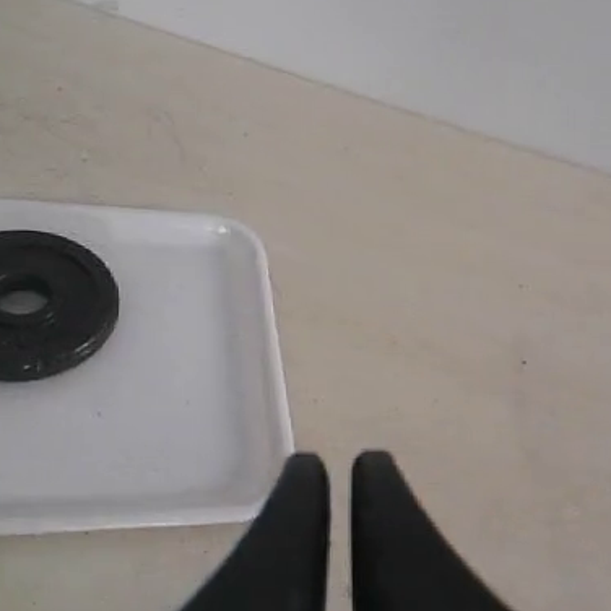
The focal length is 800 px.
(1) Should the operator aim the camera further left or right to push the tray at pixel (x=189, y=424) out of the frame sooner?
Solution: right
(2) Pushing the black plate at pixel (x=17, y=303) from its right side in the image, would it travel toward the middle or the edge of the photo?
Solution: the edge
